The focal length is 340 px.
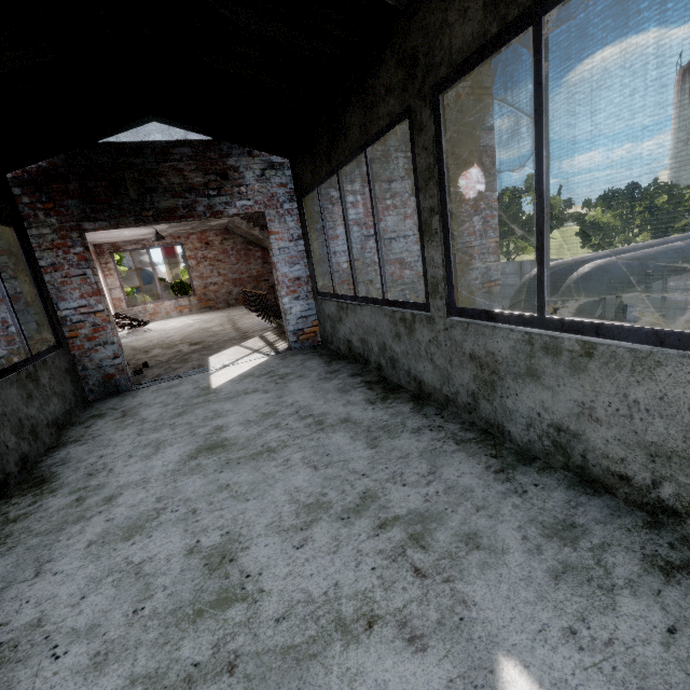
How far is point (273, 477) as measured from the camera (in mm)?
2373

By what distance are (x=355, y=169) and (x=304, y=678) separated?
19.6ft

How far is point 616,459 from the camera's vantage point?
170 centimetres

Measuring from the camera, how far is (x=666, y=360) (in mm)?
1408

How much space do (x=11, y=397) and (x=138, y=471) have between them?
1492 mm

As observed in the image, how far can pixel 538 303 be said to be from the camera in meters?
1.92

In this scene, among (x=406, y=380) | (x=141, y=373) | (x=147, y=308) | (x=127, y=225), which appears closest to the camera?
(x=406, y=380)

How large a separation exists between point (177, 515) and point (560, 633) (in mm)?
2015

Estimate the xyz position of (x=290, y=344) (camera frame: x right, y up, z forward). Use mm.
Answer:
(-915, 9, 5797)

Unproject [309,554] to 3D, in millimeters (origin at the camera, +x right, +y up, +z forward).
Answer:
(-172, -1032, 1697)

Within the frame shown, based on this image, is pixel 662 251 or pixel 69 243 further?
pixel 662 251

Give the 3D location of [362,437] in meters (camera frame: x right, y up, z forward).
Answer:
(0.14, -0.72, 2.70)

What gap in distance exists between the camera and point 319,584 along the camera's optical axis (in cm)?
153

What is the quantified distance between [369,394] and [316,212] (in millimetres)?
3363

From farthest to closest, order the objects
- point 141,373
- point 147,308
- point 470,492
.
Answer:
point 147,308 → point 141,373 → point 470,492

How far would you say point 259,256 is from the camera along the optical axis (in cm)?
1512

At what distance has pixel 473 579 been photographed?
1.45 meters

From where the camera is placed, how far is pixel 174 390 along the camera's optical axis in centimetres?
462

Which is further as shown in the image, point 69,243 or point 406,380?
point 69,243

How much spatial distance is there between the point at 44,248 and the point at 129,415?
94.6 inches

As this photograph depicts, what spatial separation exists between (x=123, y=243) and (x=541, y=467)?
15390mm

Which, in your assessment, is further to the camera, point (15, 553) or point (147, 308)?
point (147, 308)

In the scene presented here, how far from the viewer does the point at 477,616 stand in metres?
1.30
